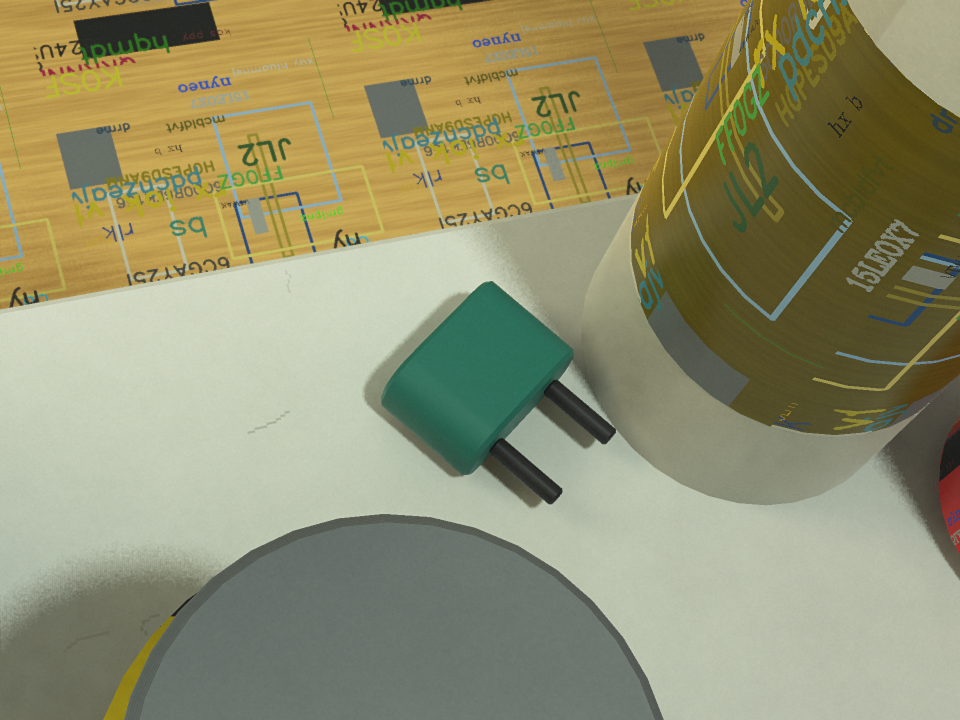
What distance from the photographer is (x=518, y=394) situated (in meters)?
0.400

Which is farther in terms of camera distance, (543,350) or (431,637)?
(543,350)

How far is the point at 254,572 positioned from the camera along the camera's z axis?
0.264 m

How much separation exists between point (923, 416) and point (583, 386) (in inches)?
3.18

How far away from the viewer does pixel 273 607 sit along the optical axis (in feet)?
0.860

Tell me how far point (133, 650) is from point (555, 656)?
0.139 m

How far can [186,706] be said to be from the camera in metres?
0.254

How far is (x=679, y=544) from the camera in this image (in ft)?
1.359

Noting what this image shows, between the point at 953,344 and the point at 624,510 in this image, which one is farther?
the point at 624,510

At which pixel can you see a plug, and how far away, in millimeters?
(487, 386), 399 millimeters

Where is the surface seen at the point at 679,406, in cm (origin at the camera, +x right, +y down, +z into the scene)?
(4.1, 1.0, 39.6)

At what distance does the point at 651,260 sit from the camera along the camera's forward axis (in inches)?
15.02

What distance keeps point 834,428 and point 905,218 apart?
0.262 feet

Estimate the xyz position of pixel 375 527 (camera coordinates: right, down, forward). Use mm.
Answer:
(-15, 24, 270)

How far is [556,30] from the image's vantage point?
127.1 cm

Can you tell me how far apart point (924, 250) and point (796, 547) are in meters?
0.118

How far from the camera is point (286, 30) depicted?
4.028ft

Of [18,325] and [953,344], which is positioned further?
[18,325]
